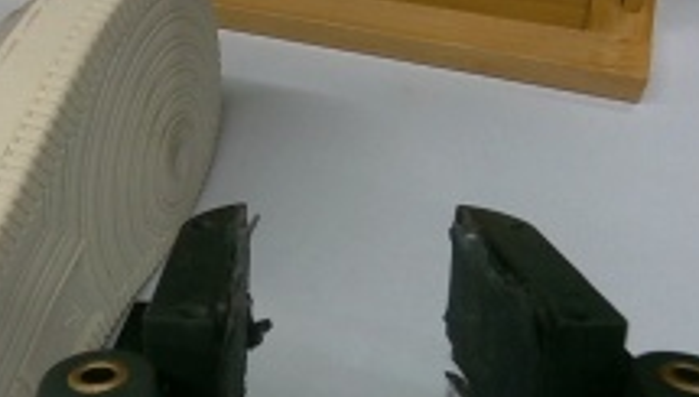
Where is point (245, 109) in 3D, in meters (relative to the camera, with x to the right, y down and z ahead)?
(-0.034, -0.029, 0.228)

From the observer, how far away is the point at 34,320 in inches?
5.02

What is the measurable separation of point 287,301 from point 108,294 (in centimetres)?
4.5

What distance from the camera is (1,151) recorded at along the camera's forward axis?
0.121 meters

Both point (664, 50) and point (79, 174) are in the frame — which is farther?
point (664, 50)

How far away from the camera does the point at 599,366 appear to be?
73 mm

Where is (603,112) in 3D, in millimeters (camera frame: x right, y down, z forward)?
(77, -26, 225)

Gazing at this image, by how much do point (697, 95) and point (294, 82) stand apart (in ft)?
0.415

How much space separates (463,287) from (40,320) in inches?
3.21

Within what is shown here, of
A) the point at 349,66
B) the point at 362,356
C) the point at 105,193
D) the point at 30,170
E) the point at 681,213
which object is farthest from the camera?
the point at 349,66

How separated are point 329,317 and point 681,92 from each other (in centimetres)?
13.6

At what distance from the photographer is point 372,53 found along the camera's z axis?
0.803 feet

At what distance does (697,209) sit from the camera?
19.8cm

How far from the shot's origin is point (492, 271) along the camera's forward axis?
0.087 m

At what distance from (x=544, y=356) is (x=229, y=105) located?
0.564ft

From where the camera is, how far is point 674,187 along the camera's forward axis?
20.4cm

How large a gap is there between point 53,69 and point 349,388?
3.70 inches

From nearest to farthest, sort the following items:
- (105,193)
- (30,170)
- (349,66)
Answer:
(30,170), (105,193), (349,66)

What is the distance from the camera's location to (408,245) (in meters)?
0.190

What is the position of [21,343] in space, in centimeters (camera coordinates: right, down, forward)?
(-6.0, 2.7, 12.4)

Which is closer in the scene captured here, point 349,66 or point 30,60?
point 30,60

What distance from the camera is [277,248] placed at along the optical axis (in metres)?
0.190

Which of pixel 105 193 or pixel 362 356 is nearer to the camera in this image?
pixel 105 193
